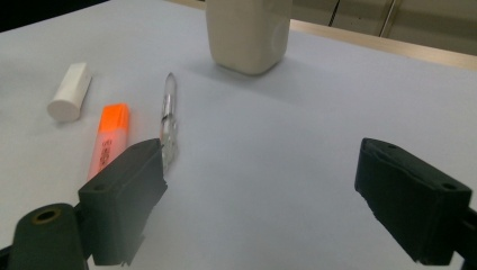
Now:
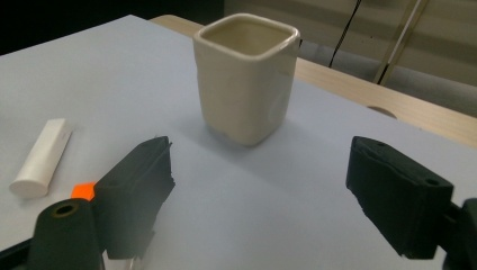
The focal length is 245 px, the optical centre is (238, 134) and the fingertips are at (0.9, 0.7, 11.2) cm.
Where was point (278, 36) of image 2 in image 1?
out of view
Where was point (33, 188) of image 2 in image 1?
[67, 110]
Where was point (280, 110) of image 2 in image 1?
[281, 42]
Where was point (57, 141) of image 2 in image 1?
[82, 79]
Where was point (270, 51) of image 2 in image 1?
out of view
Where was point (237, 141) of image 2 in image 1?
[244, 71]
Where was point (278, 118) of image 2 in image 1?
[280, 50]
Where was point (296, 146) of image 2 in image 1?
[298, 76]
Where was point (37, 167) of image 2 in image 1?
[69, 92]
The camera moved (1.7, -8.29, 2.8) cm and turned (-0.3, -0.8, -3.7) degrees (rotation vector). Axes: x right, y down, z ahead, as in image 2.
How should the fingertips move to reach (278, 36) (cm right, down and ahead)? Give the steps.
Same point in image 1: out of view, so can't triangulate
Depth ≈ 24.1 cm
Right of the camera = (x - centre x) * depth / focal length = (278 - 238) * 24.1 / 245 = 3.9 cm
Down from the camera = (y - centre y) * depth / focal length = (36 - 134) * 24.1 / 245 = -9.6 cm
Offset = (right, down, depth) - fingertips = (3.9, -9.6, 24.1) - (0.9, 0.7, 11.2) = (3.0, -10.3, 12.9) cm
Would closing now pinch that exact spot? no
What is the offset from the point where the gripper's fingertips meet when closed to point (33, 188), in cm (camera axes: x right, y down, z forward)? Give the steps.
Same point in image 1: (67, 110)
Lens distortion: small
With the camera's turn undone = (67, 110) rotated by (0.3, 0.8, 3.7) degrees = (74, 98)
Shift in y = 98 - 188 = -90 px
Pixels from centre = 98 - 134 = -36 px
Depth = (focal length * move down - pixels from centre * move ahead) / shift = (245 * (-8.29) - (-36) * 2.8) / (-90) = (-2031.05 - (-100.8)) / (-90) = -1930.25 / (-90) = 21.4 cm
Right of the camera ≈ -18.1 cm
Down from the camera ≈ 4.8 cm
Offset = (right, down, depth) - fingertips = (-18.1, 4.8, 21.4) - (0.9, 0.7, 11.2) = (-19.0, 4.1, 10.2) cm
Would closing now pinch that exact spot? no
